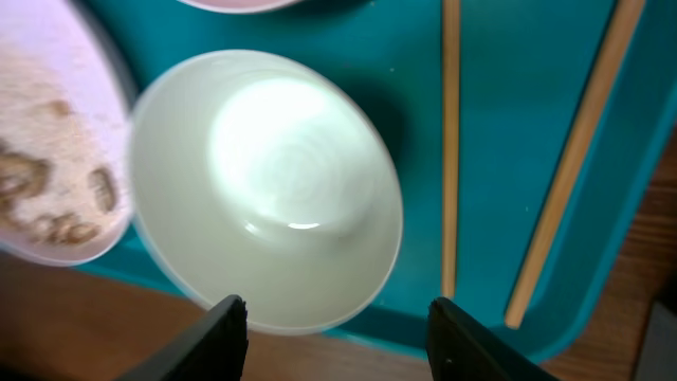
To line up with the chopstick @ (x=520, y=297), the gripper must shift right.
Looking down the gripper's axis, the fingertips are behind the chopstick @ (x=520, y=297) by 58mm.
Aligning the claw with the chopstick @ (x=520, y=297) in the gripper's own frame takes 90mm to the right and 46mm down.
